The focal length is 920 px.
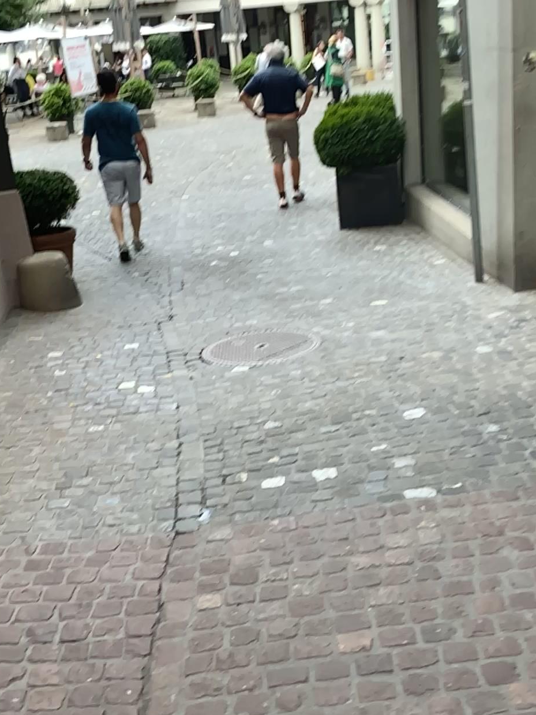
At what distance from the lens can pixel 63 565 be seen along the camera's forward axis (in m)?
3.28

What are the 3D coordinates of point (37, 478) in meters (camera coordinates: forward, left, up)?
(4.00, 0.98, -0.52)

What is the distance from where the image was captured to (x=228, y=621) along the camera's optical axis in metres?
2.86

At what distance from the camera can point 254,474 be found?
12.8 ft

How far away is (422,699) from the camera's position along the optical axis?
7.84ft

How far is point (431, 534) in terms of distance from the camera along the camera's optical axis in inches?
126

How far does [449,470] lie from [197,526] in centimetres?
102

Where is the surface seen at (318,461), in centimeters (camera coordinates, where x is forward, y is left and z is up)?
(393, -22, -44)

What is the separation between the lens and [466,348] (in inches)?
191

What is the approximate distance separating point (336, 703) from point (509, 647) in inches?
20.0

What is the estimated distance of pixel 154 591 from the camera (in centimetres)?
307

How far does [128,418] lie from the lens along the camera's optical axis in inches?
180

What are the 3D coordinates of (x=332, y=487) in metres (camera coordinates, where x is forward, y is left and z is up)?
(3.69, -0.26, -0.52)

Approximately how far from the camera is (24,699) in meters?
2.58
